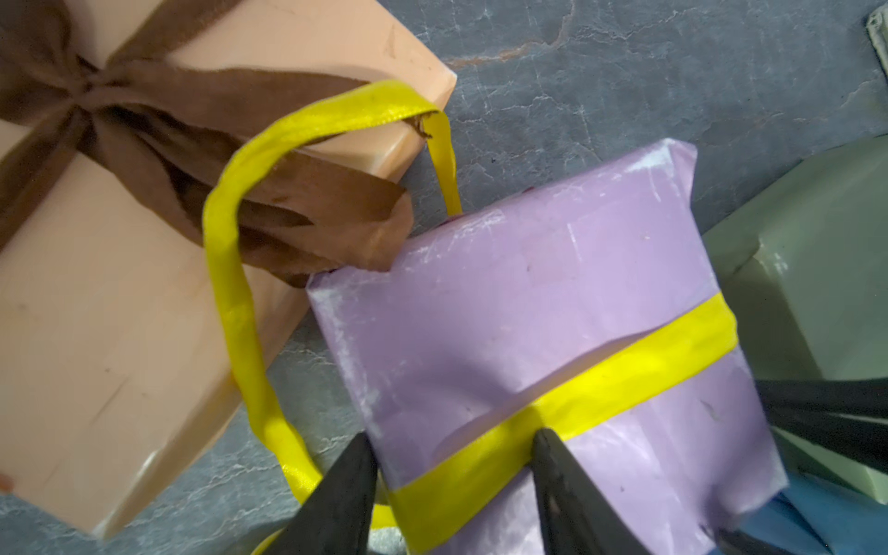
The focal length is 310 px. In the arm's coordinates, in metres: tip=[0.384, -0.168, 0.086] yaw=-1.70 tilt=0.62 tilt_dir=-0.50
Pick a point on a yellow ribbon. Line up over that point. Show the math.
Yellow ribbon: pixel (442, 500)
Spot straight below the gripper: (448, 449)
Gap right in the image ~ -0.005 m
Gap up in the image ~ -0.006 m
Image right, in the arm's axes = (cos(yaw), sin(yaw)) = (cos(-1.70), sin(-1.70)) = (-0.129, -0.992)
Image up, in the arm's axes = (-sin(yaw), cos(yaw)) = (0.992, -0.129)
Move = gap right * image right + gap up * image up = -0.005 * (-0.129, -0.992) + (-0.006) * (0.992, -0.129) = (-0.005, 0.006) m
New position = tip + move = (0.384, -0.168) + (-0.005, 0.006) = (0.379, -0.162) m
Distance to move = sqrt((-0.005)**2 + 0.006**2) = 0.008 m
Lined up before moving (within 0.02 m)? 0.008 < 0.02, so yes
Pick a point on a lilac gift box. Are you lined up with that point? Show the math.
Lilac gift box: pixel (538, 282)
Spot straight below the gripper: (448, 449)
Gap right in the image ~ 0.024 m
Gap up in the image ~ 0.047 m
Image right, in the arm's axes = (cos(yaw), sin(yaw)) = (cos(-1.70), sin(-1.70)) = (-0.129, -0.992)
Image up, in the arm's axes = (-sin(yaw), cos(yaw)) = (0.992, -0.129)
Move = gap right * image right + gap up * image up = 0.024 * (-0.129, -0.992) + 0.047 * (0.992, -0.129) = (0.044, -0.030) m
New position = tip + move = (0.384, -0.168) + (0.044, -0.030) = (0.428, -0.198) m
Distance to move = sqrt(0.044**2 + (-0.030)**2) = 0.053 m
Lined up (within 0.02 m)? 0.053 >= 0.02, so no
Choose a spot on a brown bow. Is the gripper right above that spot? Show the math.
Brown bow: pixel (162, 120)
Spot straight below the gripper: (448, 449)
Gap right in the image ~ -0.080 m
Gap up in the image ~ 0.087 m
Image right, in the arm's axes = (cos(yaw), sin(yaw)) = (cos(-1.70), sin(-1.70)) = (-0.129, -0.992)
Image up, in the arm's axes = (-sin(yaw), cos(yaw)) = (0.992, -0.129)
Move = gap right * image right + gap up * image up = -0.080 * (-0.129, -0.992) + 0.087 * (0.992, -0.129) = (0.097, 0.068) m
New position = tip + move = (0.384, -0.168) + (0.097, 0.068) = (0.481, -0.100) m
Distance to move = sqrt(0.097**2 + 0.068**2) = 0.118 m
Lined up (within 0.02 m)? 0.118 >= 0.02, so no
